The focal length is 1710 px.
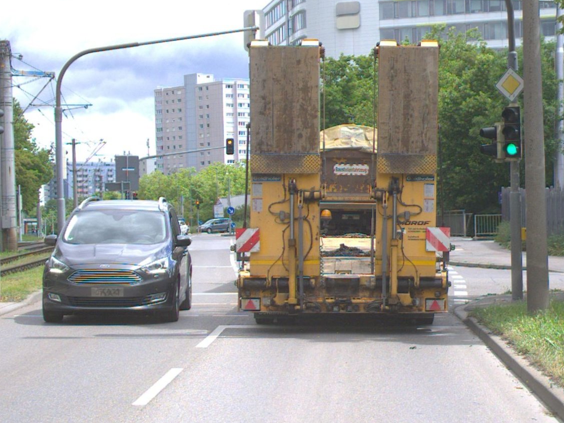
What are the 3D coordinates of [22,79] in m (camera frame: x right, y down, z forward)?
(-10.45, -5.26, 69.68)

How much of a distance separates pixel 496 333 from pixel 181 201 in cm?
697

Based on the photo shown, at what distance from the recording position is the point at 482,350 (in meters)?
18.7

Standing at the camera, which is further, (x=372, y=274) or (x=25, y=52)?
(x=25, y=52)

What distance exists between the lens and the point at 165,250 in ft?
76.6

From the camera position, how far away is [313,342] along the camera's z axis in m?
19.7

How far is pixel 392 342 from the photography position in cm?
1962

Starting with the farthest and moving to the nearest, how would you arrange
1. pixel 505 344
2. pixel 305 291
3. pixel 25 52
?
pixel 25 52, pixel 305 291, pixel 505 344

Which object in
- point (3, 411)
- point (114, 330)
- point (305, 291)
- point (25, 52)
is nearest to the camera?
point (3, 411)

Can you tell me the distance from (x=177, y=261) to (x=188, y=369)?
6868 millimetres

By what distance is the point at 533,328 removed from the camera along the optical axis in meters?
18.7

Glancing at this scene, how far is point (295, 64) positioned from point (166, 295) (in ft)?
14.7

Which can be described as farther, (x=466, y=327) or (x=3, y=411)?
(x=466, y=327)

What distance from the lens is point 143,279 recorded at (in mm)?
22744

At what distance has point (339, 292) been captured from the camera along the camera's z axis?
20.3 m

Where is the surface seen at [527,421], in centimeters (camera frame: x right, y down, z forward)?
(179, 152, 1242)

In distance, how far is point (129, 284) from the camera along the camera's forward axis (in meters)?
22.8

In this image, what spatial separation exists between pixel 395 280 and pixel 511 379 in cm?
477

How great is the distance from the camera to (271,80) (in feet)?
65.4

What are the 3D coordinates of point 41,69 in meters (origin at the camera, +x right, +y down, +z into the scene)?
(-9.74, -5.71, 70.01)

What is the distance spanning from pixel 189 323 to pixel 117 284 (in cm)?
111

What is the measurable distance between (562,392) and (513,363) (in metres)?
3.80
